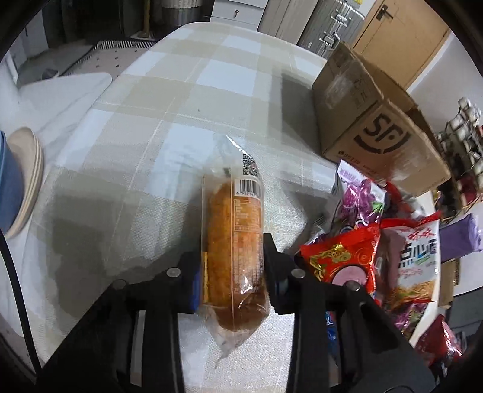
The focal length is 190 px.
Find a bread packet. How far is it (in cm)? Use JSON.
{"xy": [234, 307], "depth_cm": 7.6}
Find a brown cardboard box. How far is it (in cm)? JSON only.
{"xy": [371, 126], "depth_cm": 12.8}
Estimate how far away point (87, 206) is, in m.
0.113
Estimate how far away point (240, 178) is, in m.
0.103
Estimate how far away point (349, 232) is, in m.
0.118
